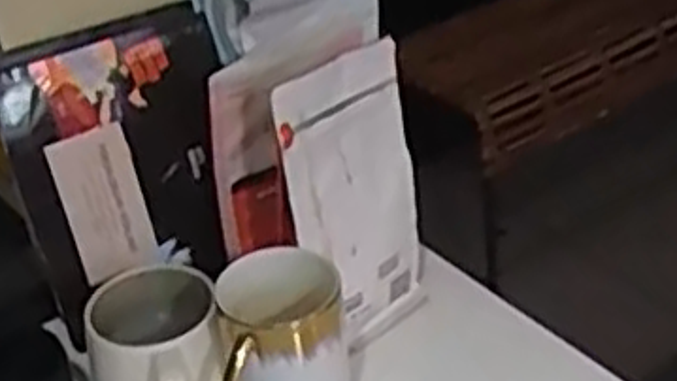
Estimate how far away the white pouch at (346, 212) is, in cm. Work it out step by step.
Edges: (330, 61), (372, 340)
Physical span ≈ 17.8 cm
Span in pixels = √((372 - 330)² + (340 - 61)²) = 282 px
Focal length ≈ 1130 px
Distance = focal length · physical span / span in pixels = 1130 · 17.8 / 282 = 71.3 cm
